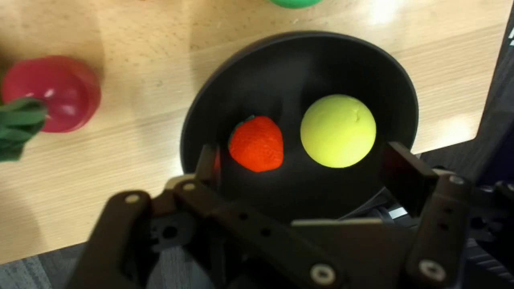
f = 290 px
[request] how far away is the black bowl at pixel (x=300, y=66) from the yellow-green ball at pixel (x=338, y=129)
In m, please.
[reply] 0.061 m
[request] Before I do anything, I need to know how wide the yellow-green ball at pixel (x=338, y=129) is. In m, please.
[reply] 0.056 m
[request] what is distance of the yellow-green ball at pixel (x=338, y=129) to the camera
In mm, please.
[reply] 213 mm
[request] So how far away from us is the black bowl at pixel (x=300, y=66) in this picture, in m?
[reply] 0.235 m
